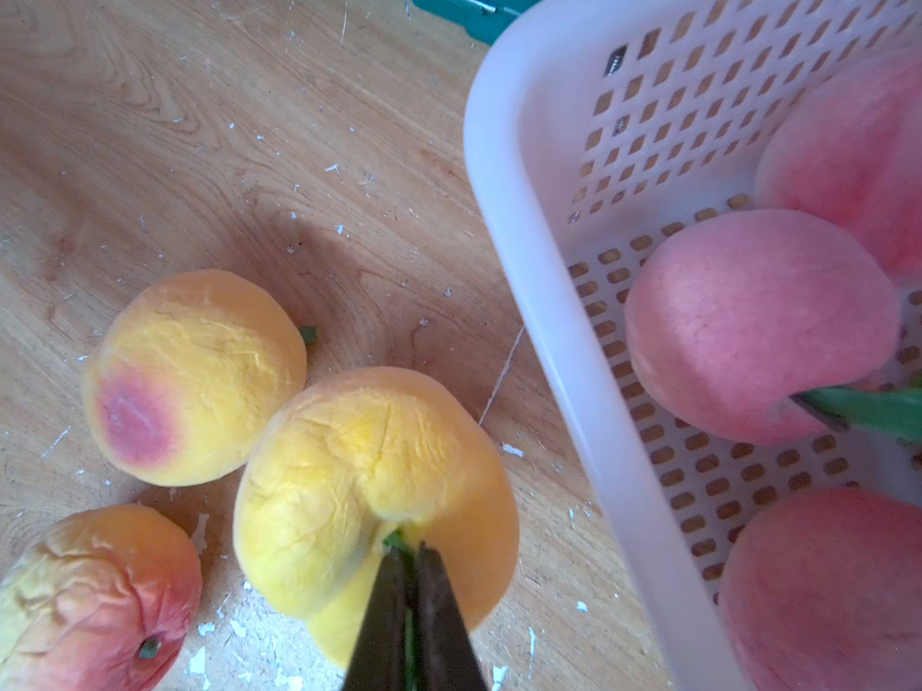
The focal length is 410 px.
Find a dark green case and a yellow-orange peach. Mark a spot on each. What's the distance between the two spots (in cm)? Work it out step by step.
Dark green case: at (482, 6), depth ≈ 19.8 cm
Yellow-orange peach: at (97, 597), depth ≈ 14.5 cm
Gap in the image plane ≈ 27.5 cm
Depth gap = 19.8 − 14.5 = 5.3 cm
Distance = √(gap in the image plane² + depth gap²) = √(27.5² + 5.3²) = 28.0 cm
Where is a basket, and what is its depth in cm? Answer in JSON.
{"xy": [638, 88], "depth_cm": 13.3}
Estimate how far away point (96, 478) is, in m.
0.22
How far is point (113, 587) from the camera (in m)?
0.15
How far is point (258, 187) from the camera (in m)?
0.23
